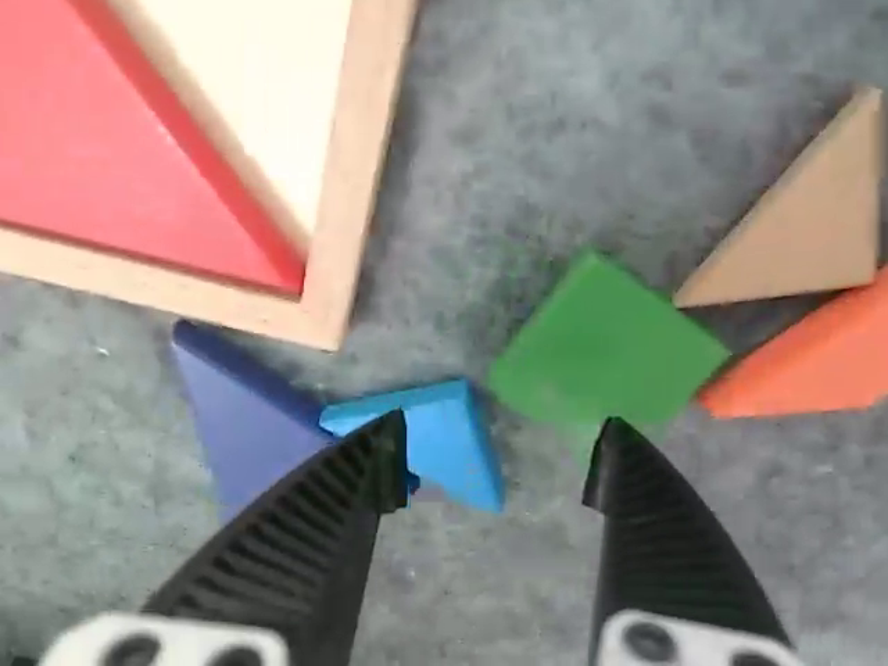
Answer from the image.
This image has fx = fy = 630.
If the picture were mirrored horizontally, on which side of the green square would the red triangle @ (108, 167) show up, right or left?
right
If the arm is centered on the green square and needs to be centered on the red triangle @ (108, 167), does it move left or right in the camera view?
left
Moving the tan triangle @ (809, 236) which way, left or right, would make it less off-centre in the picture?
left
